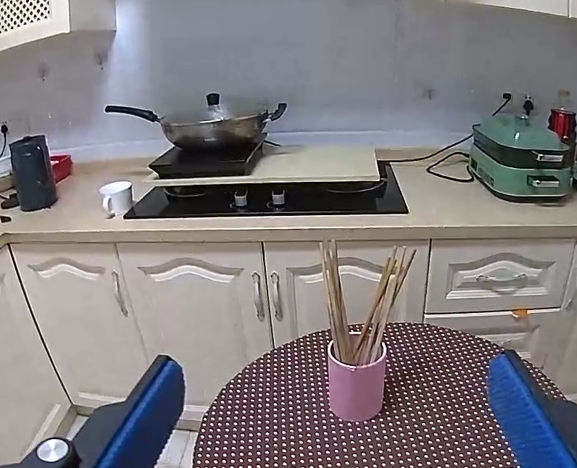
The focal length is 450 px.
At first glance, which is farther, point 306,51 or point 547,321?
point 306,51

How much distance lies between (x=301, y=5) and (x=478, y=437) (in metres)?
1.331

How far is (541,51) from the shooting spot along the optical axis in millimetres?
1282

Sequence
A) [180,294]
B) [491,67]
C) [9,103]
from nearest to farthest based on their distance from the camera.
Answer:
[180,294] → [491,67] → [9,103]

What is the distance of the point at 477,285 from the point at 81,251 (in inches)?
41.63

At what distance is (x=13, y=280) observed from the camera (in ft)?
3.859

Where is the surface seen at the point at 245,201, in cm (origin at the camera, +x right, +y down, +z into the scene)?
(-11.1, -8.3, 114.0)

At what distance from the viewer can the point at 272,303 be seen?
1.141 m

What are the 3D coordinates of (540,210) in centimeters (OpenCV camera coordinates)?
(66.3, -6.5, 104.9)

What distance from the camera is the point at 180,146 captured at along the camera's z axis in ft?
4.048

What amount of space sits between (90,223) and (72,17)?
635 millimetres

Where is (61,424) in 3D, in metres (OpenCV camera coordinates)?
(-0.825, 0.666, 1.347)

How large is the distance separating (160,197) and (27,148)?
47.1cm

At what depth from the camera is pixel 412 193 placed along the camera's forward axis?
1.198m

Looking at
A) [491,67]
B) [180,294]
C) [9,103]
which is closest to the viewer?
[180,294]

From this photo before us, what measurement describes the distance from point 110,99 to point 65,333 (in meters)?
0.852

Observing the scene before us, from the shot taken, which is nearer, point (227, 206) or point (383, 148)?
point (227, 206)

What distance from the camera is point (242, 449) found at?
56.8 centimetres

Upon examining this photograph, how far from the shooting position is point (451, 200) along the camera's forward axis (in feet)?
3.754

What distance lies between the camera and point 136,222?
112.7 centimetres

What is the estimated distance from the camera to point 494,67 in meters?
1.337

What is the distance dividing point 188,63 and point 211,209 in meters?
0.617

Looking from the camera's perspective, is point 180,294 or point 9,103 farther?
point 9,103
